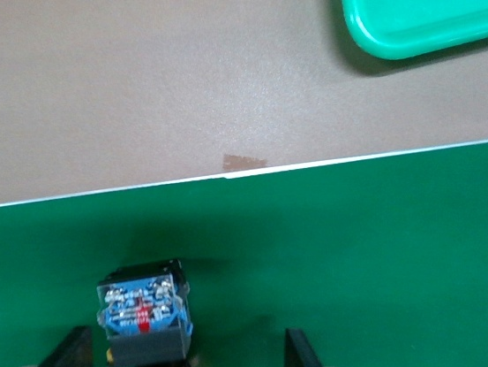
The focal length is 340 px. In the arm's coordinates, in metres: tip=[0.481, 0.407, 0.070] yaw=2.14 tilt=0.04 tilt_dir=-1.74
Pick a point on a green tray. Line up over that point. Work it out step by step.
Green tray: pixel (389, 28)
Going straight down, the gripper lands at: (191, 338)
Error right in the image ≈ 0.124 m
Error up in the image ≈ 0.171 m
Image right, in the arm's axes = (cos(yaw), sin(yaw)) = (cos(2.14), sin(2.14)) = (-0.539, 0.842)
Image up, in the arm's axes = (-sin(yaw), cos(yaw)) = (-0.842, -0.539)
Move = error right × image right + error up × image up = 0.124 × (-0.539, 0.842) + 0.171 × (-0.842, -0.539) = (-0.211, 0.012) m
Goal = tip + move = (0.481, 0.407) + (-0.211, 0.012) = (0.270, 0.419) m
Length of the move = √((-0.211)² + 0.012²) = 0.211 m
Lined up already (within 0.02 m)? 0.211 ≥ 0.02, so no
